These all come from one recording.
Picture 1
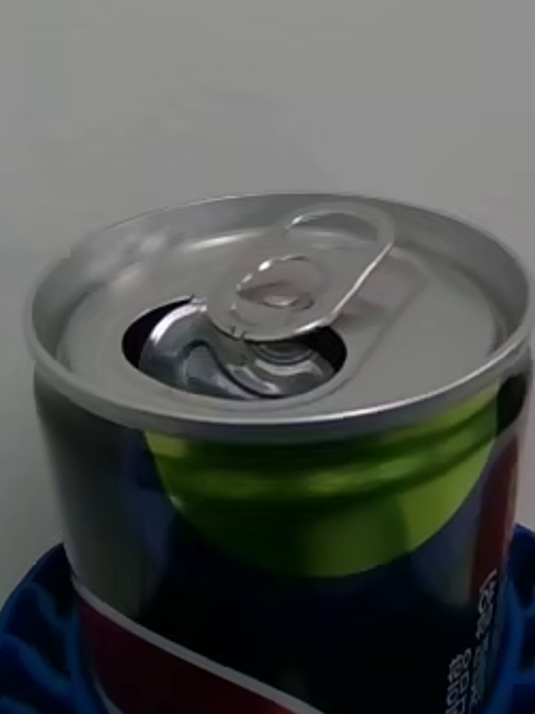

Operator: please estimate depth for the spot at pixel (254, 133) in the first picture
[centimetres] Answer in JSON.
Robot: {"estimate_cm": 16.3}
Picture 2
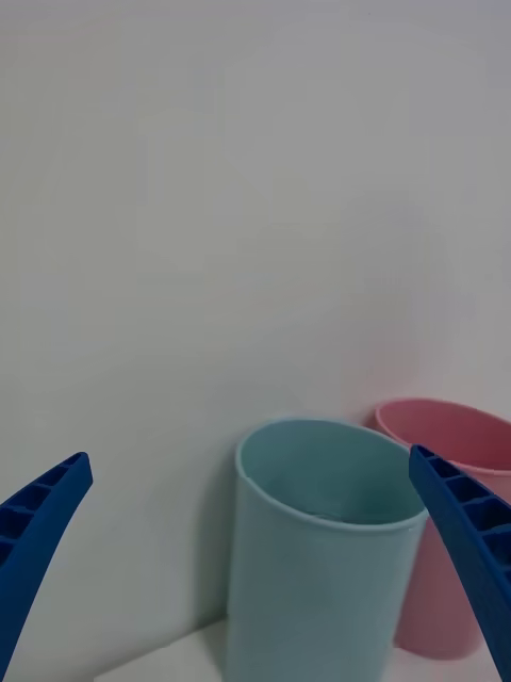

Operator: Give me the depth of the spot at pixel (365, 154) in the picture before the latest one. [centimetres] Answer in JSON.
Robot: {"estimate_cm": 17.8}
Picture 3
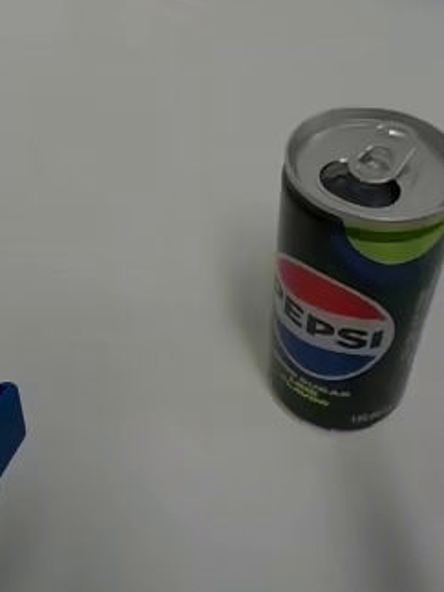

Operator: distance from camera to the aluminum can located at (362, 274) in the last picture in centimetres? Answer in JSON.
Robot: {"estimate_cm": 19.7}
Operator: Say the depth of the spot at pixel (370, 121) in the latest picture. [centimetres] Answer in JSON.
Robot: {"estimate_cm": 21.1}
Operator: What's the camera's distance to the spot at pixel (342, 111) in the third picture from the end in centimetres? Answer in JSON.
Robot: {"estimate_cm": 17.1}
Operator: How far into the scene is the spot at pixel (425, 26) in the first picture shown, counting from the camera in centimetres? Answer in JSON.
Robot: {"estimate_cm": 17.2}
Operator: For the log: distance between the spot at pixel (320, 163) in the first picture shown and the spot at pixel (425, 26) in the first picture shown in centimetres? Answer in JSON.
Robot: {"estimate_cm": 3.8}
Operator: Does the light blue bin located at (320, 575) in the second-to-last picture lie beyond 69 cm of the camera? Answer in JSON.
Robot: {"estimate": false}
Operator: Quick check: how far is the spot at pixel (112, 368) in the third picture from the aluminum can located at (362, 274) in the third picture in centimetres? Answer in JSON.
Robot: {"estimate_cm": 11.3}
